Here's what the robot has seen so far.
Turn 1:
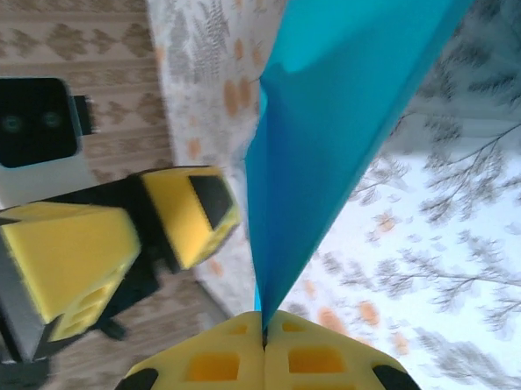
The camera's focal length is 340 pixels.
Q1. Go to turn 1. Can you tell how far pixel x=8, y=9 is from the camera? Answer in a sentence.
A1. In camera coordinates, pixel x=8, y=9 has a depth of 62.1 centimetres.

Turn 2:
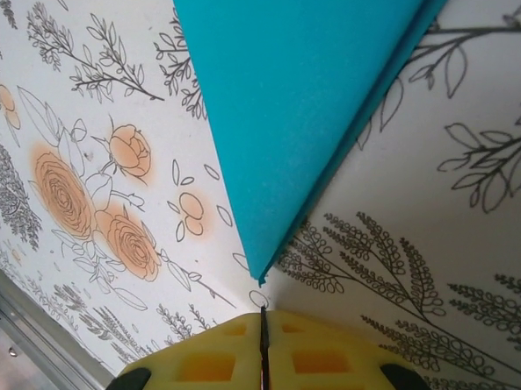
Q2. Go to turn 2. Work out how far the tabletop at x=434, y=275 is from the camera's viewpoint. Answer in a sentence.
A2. The range from the camera to the tabletop at x=434, y=275 is 6.5 centimetres.

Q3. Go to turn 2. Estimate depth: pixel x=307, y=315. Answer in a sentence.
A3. The range from the camera to pixel x=307, y=315 is 8.8 centimetres.

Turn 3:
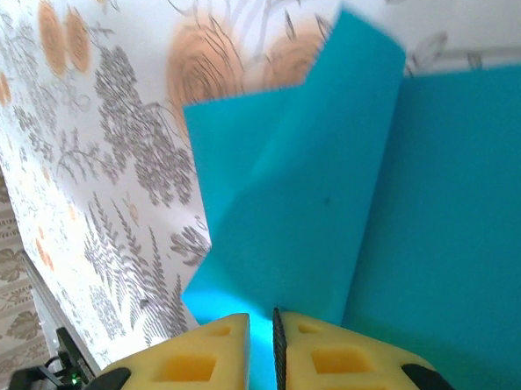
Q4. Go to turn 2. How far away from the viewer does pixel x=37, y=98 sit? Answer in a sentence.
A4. The distance from the camera to pixel x=37, y=98 is 12.0 centimetres.

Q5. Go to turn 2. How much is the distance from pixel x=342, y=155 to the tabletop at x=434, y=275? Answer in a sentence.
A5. The direct distance between pixel x=342, y=155 and the tabletop at x=434, y=275 works out to 2.9 centimetres.

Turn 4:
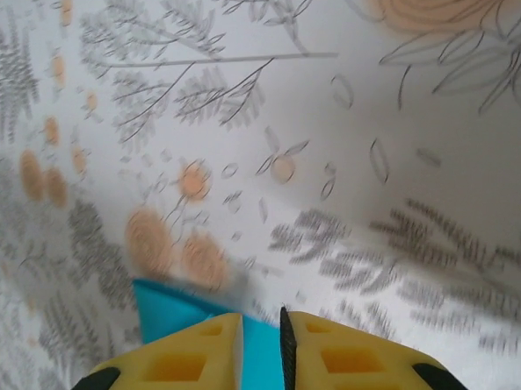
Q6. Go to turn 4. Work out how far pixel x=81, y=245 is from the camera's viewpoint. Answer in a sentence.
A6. From the lens, pixel x=81, y=245 is about 23.0 centimetres away.

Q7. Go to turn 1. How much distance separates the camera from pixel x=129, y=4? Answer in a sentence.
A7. From the look of it, pixel x=129, y=4 is 70.2 centimetres from the camera.

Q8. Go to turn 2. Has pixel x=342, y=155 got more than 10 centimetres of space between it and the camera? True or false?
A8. False

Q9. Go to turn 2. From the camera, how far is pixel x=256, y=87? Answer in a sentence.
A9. The distance from the camera to pixel x=256, y=87 is 6.9 centimetres.

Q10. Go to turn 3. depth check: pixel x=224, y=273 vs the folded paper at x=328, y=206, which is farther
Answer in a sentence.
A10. Between the folded paper at x=328, y=206 and pixel x=224, y=273, the one that lies farther from the camera is pixel x=224, y=273.

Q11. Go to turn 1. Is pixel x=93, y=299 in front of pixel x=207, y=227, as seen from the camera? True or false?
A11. True

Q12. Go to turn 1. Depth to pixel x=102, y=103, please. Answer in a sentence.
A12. From the look of it, pixel x=102, y=103 is 69.8 centimetres from the camera.

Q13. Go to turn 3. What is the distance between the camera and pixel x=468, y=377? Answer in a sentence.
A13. The distance between the lens and pixel x=468, y=377 is 7.1 centimetres.

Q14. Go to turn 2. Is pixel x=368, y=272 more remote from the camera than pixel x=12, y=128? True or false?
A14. False

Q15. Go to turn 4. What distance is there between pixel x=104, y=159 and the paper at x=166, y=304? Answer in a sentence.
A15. The actual distance between pixel x=104, y=159 and the paper at x=166, y=304 is close to 9.0 centimetres.

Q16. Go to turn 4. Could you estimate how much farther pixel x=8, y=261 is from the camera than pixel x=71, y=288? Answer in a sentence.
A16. Pixel x=8, y=261 is more remote from the camera than pixel x=71, y=288 by 7.8 centimetres.

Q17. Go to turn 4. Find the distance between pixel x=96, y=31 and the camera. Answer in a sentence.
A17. The depth at pixel x=96, y=31 is 18.0 centimetres.

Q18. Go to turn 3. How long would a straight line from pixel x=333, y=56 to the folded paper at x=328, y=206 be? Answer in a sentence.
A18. The straight-line distance between pixel x=333, y=56 and the folded paper at x=328, y=206 is 3.3 centimetres.

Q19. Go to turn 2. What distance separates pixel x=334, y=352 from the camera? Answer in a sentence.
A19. The camera is separated from pixel x=334, y=352 by 7.0 centimetres.

